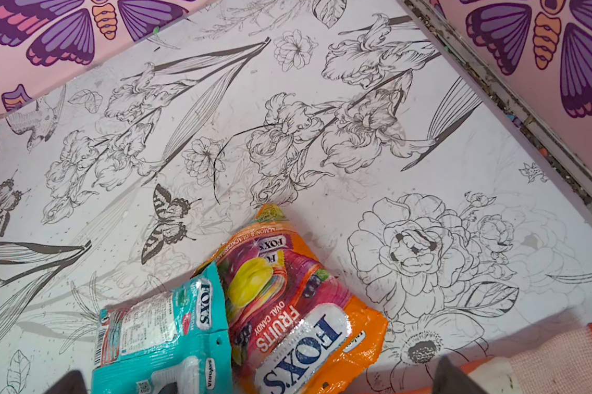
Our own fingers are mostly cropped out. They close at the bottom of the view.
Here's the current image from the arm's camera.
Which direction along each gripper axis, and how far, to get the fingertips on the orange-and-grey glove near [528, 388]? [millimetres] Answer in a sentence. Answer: Shift 190 mm right, 140 mm down and 98 mm forward.
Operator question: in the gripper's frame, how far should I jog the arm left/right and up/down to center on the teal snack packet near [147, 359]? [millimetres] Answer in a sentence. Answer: In the gripper's frame, pointing the fingers straight at the teal snack packet near [147, 359] calls for a shift of 89 mm left and 161 mm down.
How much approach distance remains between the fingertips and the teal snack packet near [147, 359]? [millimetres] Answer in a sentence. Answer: I'd say 140 mm.
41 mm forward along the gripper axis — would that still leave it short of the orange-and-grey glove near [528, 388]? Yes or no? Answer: yes
